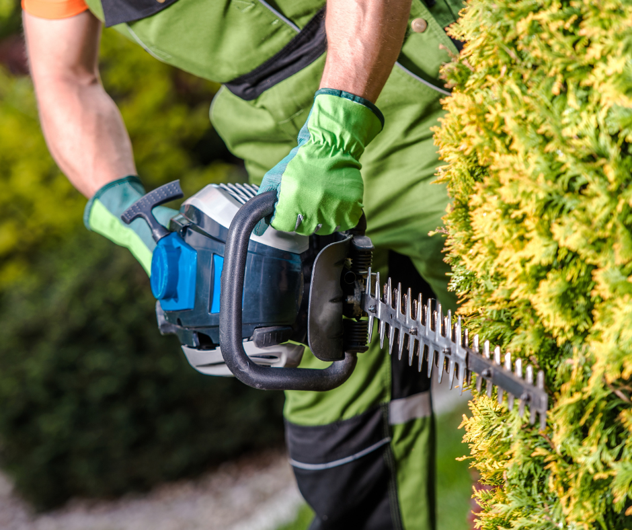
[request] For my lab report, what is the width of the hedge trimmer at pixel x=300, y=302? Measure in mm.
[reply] 255
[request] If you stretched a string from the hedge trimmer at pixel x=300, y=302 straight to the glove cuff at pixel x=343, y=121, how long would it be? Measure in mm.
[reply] 262
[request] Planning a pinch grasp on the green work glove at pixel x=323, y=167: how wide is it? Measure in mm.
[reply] 105
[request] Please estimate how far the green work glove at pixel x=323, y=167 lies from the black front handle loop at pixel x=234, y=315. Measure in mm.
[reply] 221
